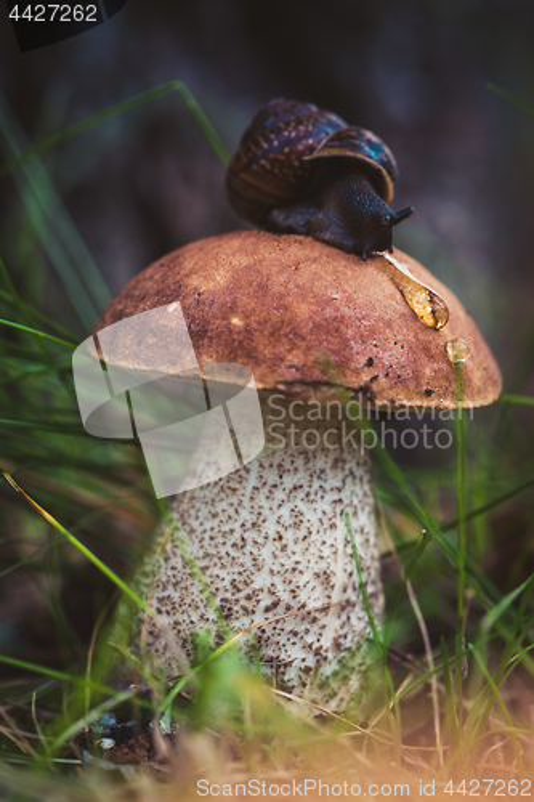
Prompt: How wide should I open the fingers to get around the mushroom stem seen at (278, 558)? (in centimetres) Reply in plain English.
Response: The span of the mushroom stem seen at (278, 558) from edge to edge is 5.0 centimetres.

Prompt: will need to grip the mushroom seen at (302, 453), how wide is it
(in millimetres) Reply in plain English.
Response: The real-world width of the mushroom seen at (302, 453) is close to 86 millimetres.

